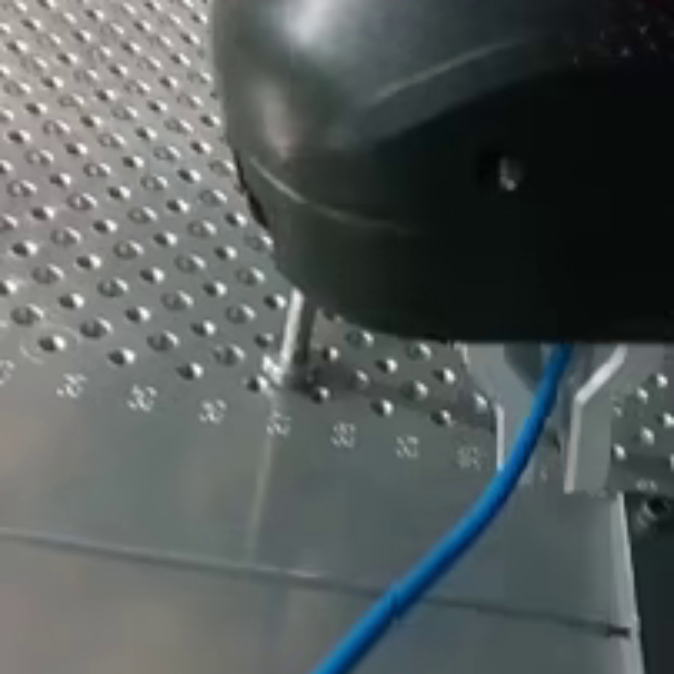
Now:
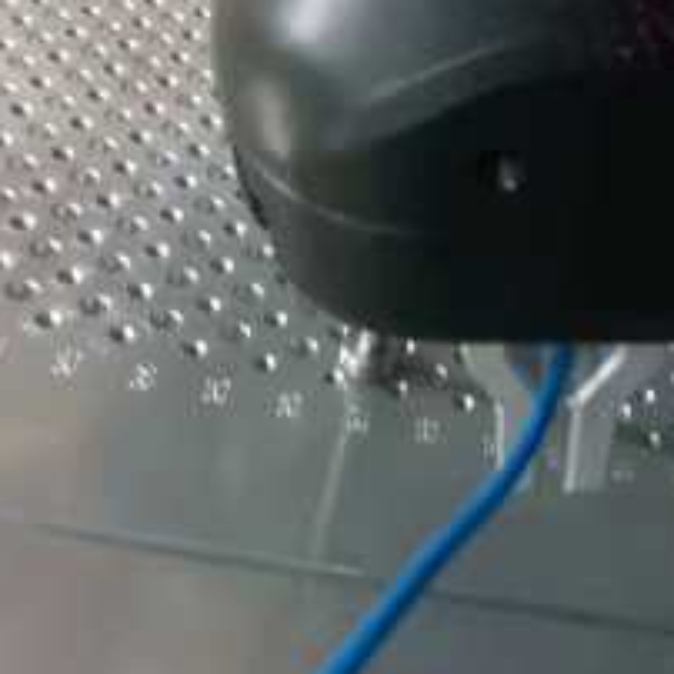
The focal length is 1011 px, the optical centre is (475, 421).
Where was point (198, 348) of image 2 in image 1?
[125, 357]
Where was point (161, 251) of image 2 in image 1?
[93, 262]
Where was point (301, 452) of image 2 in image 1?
[222, 455]
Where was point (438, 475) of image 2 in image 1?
[352, 476]
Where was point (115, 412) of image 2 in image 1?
[43, 418]
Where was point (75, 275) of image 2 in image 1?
[8, 286]
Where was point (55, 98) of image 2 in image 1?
out of view
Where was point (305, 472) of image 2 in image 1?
[224, 474]
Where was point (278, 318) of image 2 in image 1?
[206, 327]
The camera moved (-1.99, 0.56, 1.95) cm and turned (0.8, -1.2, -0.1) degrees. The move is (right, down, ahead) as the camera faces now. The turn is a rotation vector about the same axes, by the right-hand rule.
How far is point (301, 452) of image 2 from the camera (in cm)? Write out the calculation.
In image 1: (222, 455)
Lens distortion: small
Without the rotation = (222, 455) rotated by (-0.8, 1.2, 0.1) degrees = (244, 469)
Parallax in x = 244 − 301 = -57 px
Pixels from centre = 244 − 475 = -231 px
Depth = (focal length × move right − pixels from centre × move ahead) ÷ parallax = (1011 × (-1.99) − (-231) × 1.95) ÷ (-57) = (-2011.89 − (-450.45)) ÷ (-57) = -1561.44 ÷ (-57) = 27.4 cm
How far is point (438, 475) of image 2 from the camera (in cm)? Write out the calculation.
In image 1: (352, 476)
Lens distortion: small
Without the rotation = (352, 476) rotated by (-0.8, 1.2, 0.1) degrees = (373, 490)
Parallax in x = 373 − 438 = -65 px
Pixels from centre = 373 − 475 = -102 px
Depth = (focal length × move right − pixels from centre × move ahead) ÷ parallax = (1011 × (-1.99) − (-102) × 1.95) ÷ (-65) = (-2011.89 − (-198.9)) ÷ (-65) = -1812.99 ÷ (-65) = 27.9 cm
